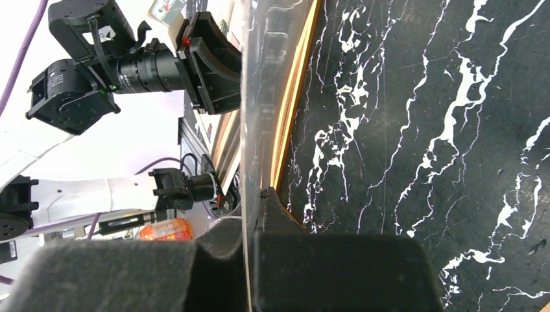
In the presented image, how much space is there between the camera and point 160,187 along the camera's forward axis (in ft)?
1.861

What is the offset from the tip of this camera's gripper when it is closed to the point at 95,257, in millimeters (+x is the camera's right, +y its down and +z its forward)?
(-13, -6, -117)

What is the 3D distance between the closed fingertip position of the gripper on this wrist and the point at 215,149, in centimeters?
51.7

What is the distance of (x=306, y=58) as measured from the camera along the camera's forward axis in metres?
0.348

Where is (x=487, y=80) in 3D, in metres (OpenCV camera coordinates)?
(0.149, -0.055, 0.196)

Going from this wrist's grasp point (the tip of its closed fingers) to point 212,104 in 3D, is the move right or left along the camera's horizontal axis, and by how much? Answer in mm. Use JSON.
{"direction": "left", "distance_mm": 74}

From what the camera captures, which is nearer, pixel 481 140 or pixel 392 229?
pixel 481 140

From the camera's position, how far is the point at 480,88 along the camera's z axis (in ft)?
0.654

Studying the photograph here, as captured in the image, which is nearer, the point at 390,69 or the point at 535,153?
the point at 535,153

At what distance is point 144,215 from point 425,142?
39.67 inches

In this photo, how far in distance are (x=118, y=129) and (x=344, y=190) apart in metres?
0.705

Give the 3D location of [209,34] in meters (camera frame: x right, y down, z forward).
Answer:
(-0.080, -0.149, 0.336)

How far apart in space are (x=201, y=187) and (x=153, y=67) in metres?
0.342

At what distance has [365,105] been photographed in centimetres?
28.6

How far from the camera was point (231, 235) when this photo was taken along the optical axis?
0.263 ft

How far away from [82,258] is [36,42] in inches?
31.63

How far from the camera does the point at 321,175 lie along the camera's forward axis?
1.163 feet

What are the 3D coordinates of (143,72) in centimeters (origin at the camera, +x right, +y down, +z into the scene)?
(-15.9, -10.3, 33.5)

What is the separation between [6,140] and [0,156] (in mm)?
29

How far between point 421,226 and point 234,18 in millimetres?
440

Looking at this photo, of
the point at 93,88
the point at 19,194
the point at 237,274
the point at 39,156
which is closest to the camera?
the point at 237,274

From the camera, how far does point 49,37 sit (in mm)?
611

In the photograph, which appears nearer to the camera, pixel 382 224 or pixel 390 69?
pixel 390 69

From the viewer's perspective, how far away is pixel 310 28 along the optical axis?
1.088 feet

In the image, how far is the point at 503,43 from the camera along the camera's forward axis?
0.186m

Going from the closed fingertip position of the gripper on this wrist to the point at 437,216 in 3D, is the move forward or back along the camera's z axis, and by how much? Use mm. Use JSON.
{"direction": "forward", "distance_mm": 88}

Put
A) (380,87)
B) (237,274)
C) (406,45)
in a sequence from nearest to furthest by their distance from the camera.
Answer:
(237,274), (406,45), (380,87)
